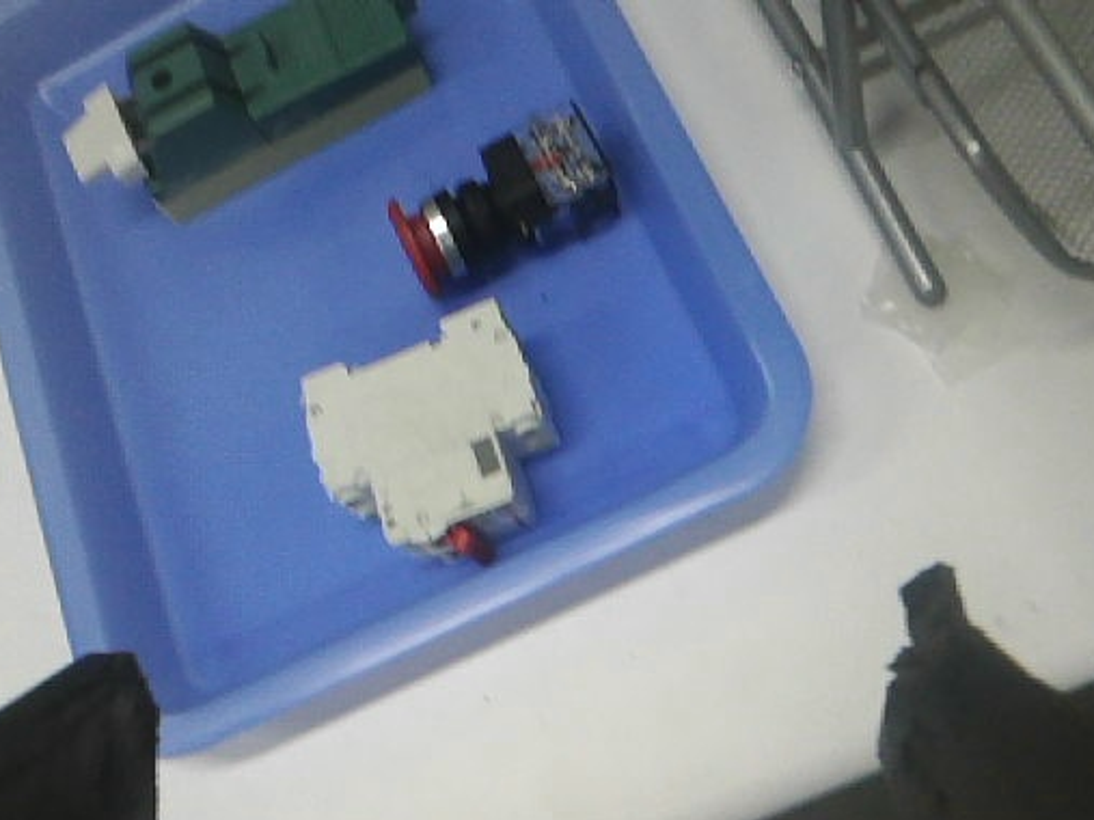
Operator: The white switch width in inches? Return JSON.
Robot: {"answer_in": 3.0}
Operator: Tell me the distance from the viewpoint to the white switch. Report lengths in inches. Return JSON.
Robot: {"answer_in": 13.1}
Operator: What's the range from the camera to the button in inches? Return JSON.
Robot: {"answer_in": 14.2}
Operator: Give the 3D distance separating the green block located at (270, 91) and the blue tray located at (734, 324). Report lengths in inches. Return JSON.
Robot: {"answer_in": 7.4}
